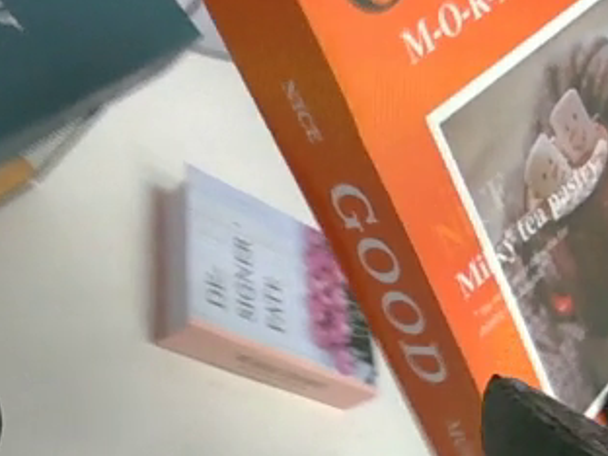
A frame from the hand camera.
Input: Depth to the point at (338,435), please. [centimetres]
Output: 74.9 centimetres.
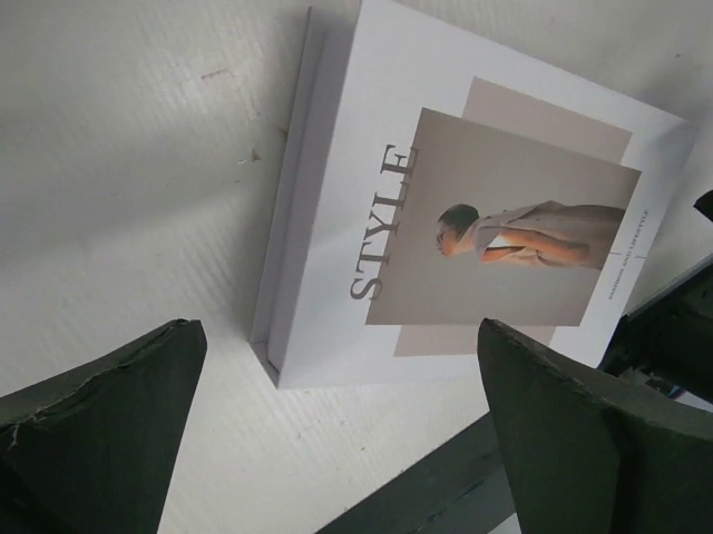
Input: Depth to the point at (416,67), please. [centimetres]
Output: 18.1 centimetres.
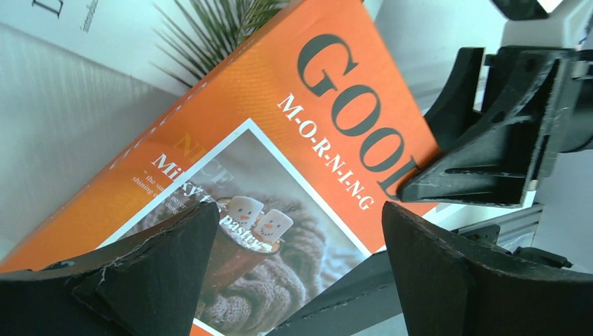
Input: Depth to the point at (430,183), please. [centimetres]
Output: 21.3 centimetres.
